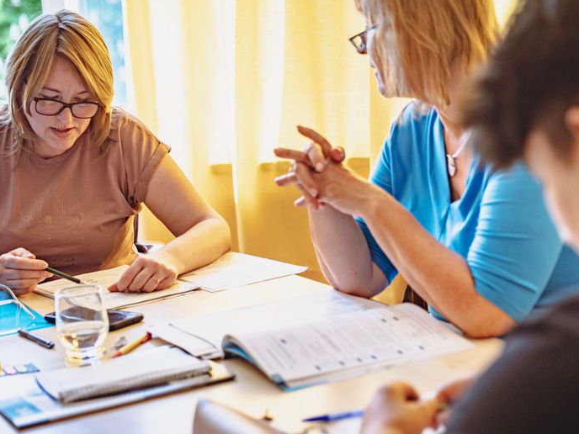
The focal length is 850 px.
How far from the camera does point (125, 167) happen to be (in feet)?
7.25

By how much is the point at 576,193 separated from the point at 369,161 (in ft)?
7.05

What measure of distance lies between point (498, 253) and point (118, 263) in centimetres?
112

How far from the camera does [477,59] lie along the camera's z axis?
159 cm

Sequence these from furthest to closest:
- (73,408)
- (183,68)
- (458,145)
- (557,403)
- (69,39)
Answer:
(183,68) > (69,39) > (458,145) > (73,408) > (557,403)

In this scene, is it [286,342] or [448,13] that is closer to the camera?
[286,342]

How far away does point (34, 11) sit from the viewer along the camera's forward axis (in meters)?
3.25

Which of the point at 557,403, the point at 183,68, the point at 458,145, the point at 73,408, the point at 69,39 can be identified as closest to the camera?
the point at 557,403

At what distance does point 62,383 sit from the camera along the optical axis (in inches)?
47.6

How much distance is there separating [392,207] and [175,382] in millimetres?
530

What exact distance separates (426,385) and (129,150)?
4.23 feet

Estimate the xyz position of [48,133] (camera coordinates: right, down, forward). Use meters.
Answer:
(-0.59, -0.20, 2.09)

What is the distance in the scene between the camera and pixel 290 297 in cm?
165

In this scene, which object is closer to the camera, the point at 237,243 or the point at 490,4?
the point at 490,4

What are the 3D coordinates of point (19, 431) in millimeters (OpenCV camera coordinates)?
(-345, 275, 1087)

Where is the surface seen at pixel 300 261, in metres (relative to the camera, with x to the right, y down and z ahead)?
(0.04, 0.16, 2.96)

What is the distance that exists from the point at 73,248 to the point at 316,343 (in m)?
1.02

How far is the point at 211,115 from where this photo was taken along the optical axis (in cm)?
294

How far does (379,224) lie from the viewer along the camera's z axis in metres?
1.51

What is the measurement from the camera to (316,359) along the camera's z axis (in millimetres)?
1243

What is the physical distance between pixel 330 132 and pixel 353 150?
0.32 ft

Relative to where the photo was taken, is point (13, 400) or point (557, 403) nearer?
point (557, 403)

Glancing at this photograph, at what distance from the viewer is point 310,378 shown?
1195 mm
